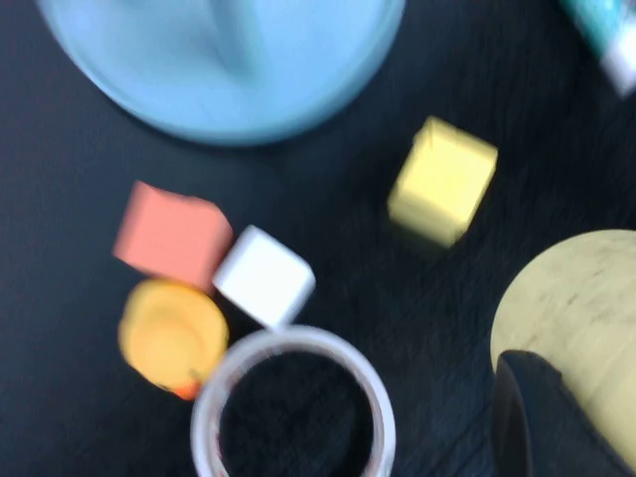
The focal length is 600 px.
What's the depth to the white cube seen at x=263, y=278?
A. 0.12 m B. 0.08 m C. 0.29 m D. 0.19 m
C
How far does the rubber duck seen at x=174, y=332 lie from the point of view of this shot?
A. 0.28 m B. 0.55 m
A
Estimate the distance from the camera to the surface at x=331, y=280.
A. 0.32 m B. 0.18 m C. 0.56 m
A
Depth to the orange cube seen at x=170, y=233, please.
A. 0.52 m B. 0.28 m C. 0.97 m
B
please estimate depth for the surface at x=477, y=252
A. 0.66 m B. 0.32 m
B
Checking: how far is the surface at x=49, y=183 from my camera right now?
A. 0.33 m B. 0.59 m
A
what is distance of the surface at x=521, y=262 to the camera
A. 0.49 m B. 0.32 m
B
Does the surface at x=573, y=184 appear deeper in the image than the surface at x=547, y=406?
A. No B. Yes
B
